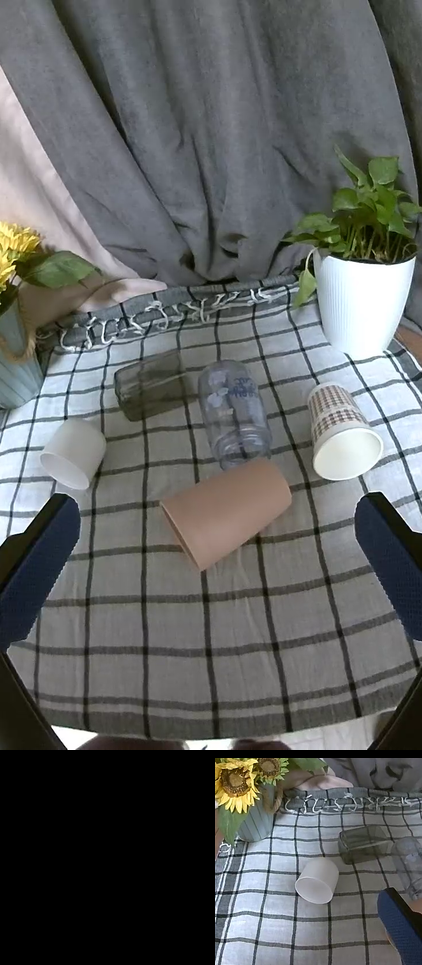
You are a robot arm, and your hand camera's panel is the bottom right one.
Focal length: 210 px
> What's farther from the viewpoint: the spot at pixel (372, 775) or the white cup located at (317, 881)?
spot at pixel (372, 775)
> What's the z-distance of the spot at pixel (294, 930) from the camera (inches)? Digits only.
14.0
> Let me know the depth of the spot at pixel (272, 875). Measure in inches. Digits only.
17.3
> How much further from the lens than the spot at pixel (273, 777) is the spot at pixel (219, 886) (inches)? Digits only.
3.0
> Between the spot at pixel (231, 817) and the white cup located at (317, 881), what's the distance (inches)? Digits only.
7.6
